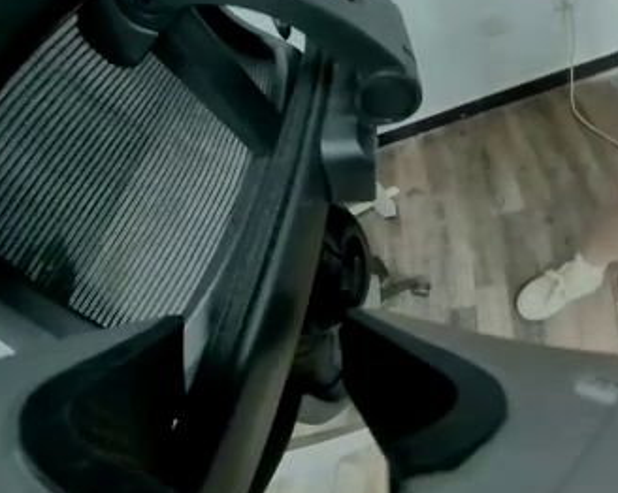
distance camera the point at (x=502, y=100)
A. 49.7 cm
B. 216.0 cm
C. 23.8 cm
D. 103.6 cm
D. 103.6 cm
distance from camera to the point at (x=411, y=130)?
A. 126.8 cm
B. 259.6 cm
A. 126.8 cm
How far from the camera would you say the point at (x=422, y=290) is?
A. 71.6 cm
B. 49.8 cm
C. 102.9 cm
C. 102.9 cm
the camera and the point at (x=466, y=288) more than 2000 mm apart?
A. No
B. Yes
A. No
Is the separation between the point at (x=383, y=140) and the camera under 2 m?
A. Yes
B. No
A. Yes
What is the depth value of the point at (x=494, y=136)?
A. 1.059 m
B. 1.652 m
A. 1.059 m
